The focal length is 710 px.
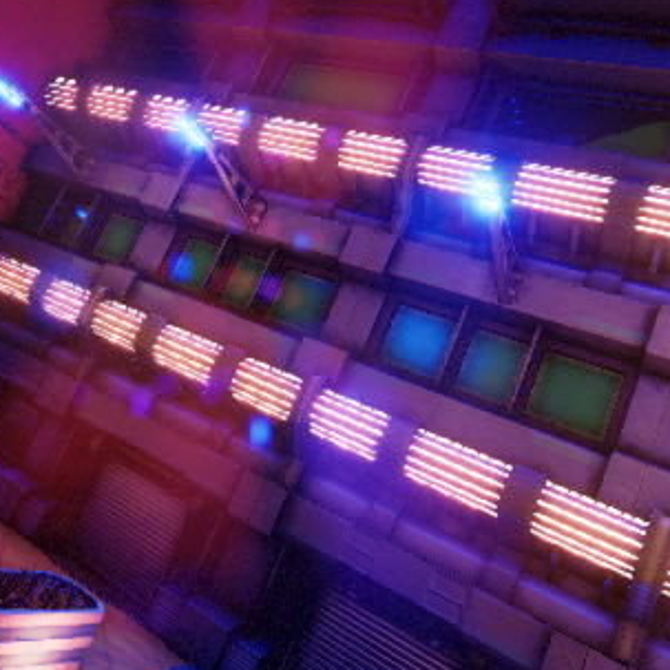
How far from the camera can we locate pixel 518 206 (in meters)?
11.9

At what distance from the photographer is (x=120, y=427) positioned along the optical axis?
13318 mm

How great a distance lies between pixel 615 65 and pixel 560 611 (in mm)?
8718

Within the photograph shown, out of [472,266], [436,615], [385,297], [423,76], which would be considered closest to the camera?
[436,615]

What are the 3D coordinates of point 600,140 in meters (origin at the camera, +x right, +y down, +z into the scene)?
(4.60, -3.50, 12.80)

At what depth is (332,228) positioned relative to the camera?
43.2ft

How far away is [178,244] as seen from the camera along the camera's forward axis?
14.9 m

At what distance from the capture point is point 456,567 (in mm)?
11101

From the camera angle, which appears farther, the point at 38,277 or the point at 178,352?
the point at 38,277

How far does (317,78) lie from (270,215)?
3828mm

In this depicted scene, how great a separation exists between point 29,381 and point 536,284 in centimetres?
1009

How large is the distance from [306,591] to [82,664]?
364cm

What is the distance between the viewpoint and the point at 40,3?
607 inches

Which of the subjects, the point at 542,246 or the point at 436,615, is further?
the point at 542,246

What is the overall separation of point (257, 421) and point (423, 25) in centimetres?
834

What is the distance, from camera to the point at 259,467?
493 inches

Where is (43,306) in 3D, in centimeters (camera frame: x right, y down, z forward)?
(-620, -63, 1434)

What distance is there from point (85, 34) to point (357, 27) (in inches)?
291

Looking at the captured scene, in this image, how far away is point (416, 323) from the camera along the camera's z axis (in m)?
12.9

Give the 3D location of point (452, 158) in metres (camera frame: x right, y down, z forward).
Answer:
(1.95, -3.09, 12.19)

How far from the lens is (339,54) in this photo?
1493 cm

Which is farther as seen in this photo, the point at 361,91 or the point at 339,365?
the point at 361,91

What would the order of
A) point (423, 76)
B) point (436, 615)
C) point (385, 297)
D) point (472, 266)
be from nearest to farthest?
point (436, 615) → point (472, 266) → point (385, 297) → point (423, 76)
